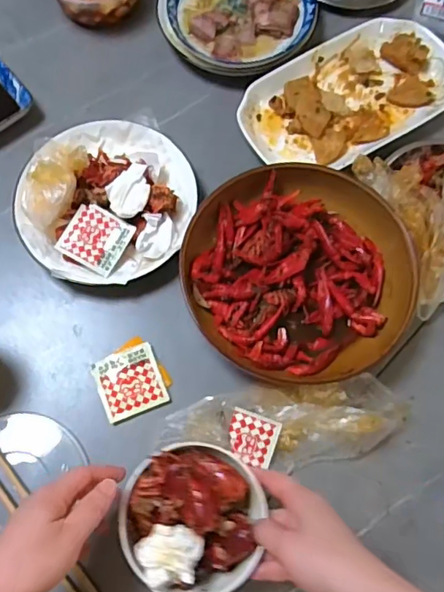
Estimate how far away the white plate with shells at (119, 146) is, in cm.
58.9
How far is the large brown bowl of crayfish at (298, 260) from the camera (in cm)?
55.6
